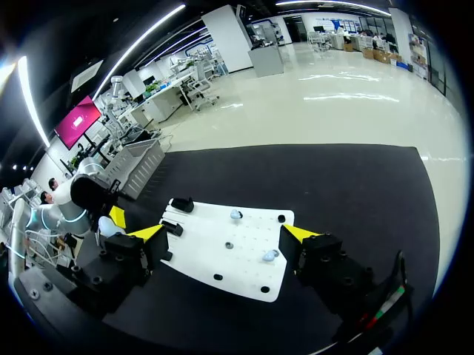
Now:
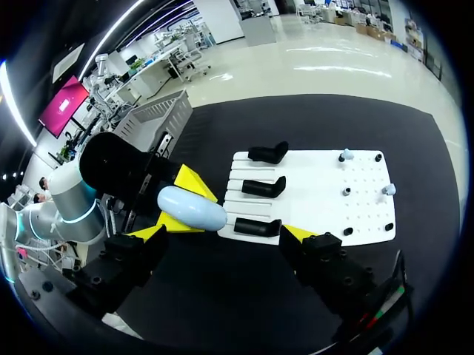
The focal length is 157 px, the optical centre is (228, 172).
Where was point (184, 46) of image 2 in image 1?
[195, 75]
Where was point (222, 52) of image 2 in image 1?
[233, 82]
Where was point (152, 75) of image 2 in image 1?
[165, 100]
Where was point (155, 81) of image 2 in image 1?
[168, 106]
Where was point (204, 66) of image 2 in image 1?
[213, 95]
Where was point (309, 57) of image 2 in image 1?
[313, 88]
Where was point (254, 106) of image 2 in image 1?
[201, 158]
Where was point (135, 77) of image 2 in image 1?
[149, 100]
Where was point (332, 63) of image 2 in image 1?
[335, 95]
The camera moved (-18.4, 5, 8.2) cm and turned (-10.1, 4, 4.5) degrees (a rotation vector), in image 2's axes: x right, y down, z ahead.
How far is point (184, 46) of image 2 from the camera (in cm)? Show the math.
Match in image 1: (195, 75)
Lens distortion: too large to triangulate
Estimated depth ≈ 252.8 cm
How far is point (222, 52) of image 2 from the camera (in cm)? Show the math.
Match in image 1: (233, 82)
Lens distortion: too large to triangulate
Estimated depth ≈ 315.9 cm
